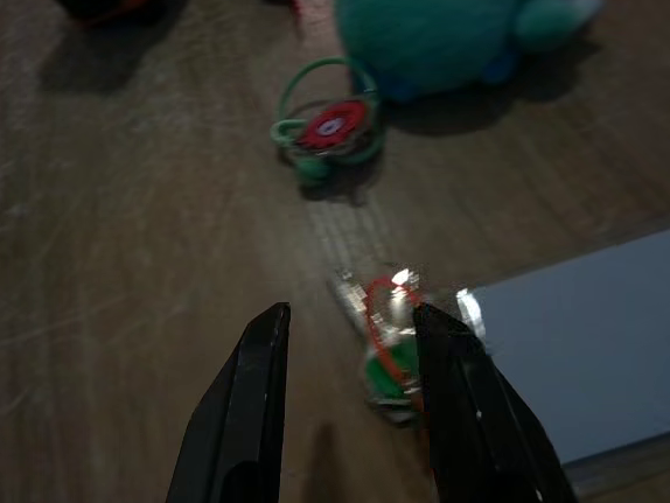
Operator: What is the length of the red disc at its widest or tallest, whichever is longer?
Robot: 31 mm
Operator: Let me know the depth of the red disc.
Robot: 202 mm
